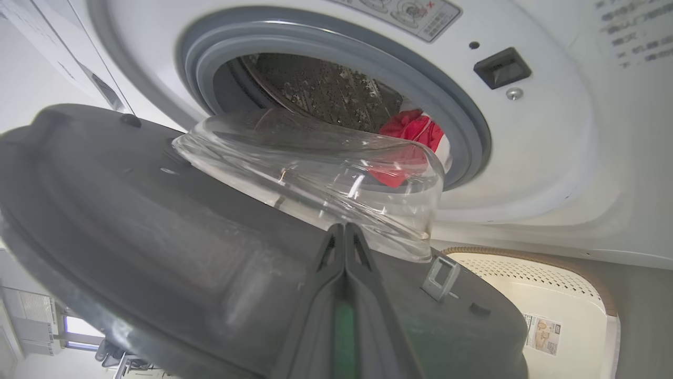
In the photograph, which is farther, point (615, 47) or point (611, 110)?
point (611, 110)

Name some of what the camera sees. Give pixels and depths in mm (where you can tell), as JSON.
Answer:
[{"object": "washing machine", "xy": [525, 157]}, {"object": "cream basket", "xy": [525, 279], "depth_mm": 442}]

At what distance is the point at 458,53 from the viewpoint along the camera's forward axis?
142mm

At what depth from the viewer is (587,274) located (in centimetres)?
33.7

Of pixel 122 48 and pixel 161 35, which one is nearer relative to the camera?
pixel 161 35

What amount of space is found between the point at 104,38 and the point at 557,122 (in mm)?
404

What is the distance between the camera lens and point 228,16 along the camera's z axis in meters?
0.173

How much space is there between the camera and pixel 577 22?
4.18 inches

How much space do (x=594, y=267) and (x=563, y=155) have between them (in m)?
0.261

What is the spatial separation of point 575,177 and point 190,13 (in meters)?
0.334

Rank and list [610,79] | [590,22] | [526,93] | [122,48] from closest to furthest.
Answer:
[590,22] < [610,79] < [526,93] < [122,48]

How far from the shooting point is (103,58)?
0.913 ft

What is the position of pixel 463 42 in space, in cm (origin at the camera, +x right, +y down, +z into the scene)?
(6.9, -9.0, 13.6)

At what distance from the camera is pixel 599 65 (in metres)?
0.120

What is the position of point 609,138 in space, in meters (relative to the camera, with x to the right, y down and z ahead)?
(0.183, -0.048, 0.162)

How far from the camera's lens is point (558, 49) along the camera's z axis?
121 mm

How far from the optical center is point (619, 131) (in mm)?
155

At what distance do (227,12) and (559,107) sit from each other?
0.738ft
